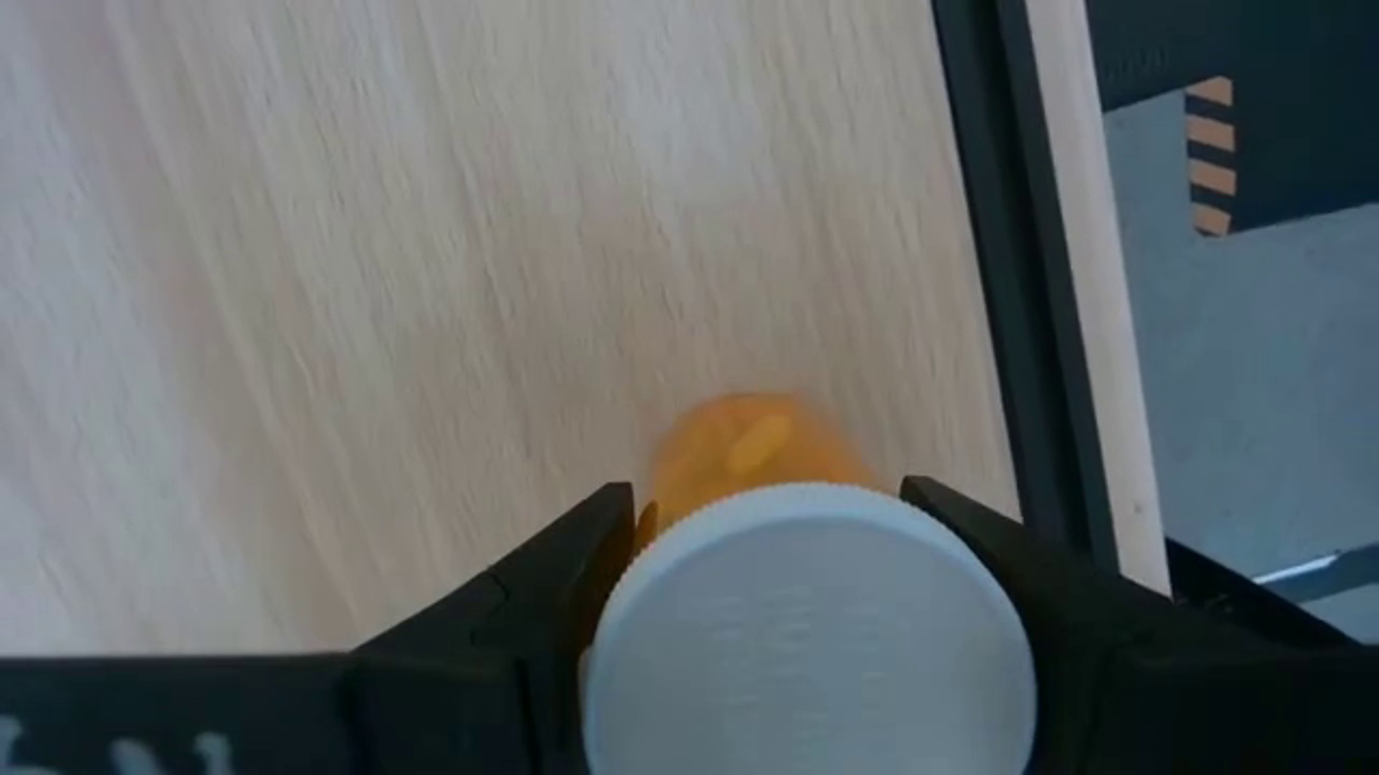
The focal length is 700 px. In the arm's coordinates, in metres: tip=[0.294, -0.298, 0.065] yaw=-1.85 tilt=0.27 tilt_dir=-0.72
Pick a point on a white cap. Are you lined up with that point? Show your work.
White cap: pixel (811, 649)
Spot straight below the gripper: (764, 510)
Gap right in the image ~ -0.003 m
Gap up in the image ~ -0.003 m
Image right, in the arm's axes = (cos(yaw), sin(yaw)) = (cos(-1.85), sin(-1.85)) = (-0.276, -0.961)
Image up, in the arm's axes = (-sin(yaw), cos(yaw)) = (0.961, -0.276)
Move = gap right * image right + gap up * image up = -0.003 * (-0.276, -0.961) + (-0.003) * (0.961, -0.276) = (-0.002, 0.004) m
New position = tip + move = (0.294, -0.298) + (-0.002, 0.004) = (0.292, -0.294) m
Length of the move = sqrt((-0.002)**2 + 0.004**2) = 0.004 m
Lined up (within 0.02 m)? 0.004 < 0.02, so yes
